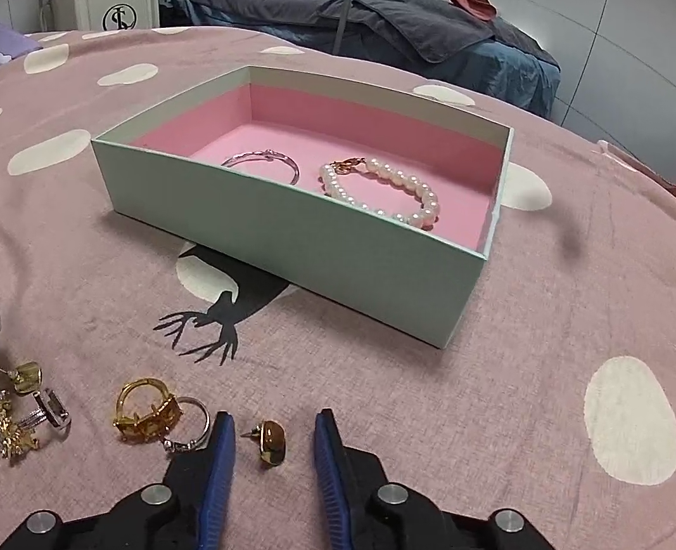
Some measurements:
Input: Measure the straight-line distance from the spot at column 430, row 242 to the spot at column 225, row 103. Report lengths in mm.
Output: 212
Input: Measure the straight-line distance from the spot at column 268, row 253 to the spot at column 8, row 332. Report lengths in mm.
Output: 127
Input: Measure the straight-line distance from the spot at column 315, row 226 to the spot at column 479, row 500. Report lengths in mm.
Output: 113
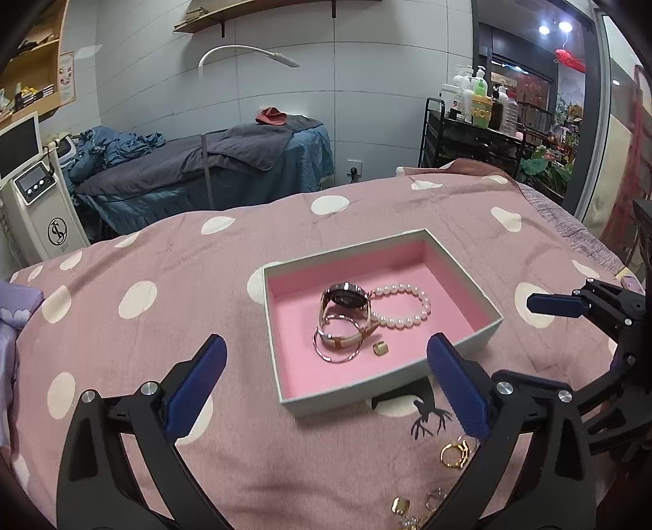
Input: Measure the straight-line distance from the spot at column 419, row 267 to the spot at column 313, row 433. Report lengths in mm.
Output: 231
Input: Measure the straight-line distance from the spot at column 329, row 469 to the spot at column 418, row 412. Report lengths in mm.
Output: 89
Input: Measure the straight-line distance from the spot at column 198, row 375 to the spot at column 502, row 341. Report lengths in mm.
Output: 272
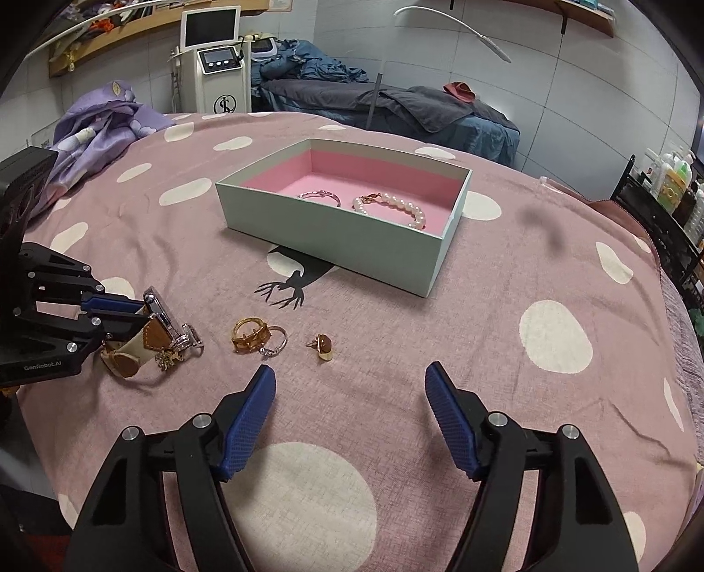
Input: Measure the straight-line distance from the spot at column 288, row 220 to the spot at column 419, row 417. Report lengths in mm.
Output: 160
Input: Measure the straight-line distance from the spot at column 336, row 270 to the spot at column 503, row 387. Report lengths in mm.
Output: 139
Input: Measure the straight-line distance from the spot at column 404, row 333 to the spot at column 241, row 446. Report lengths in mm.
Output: 113
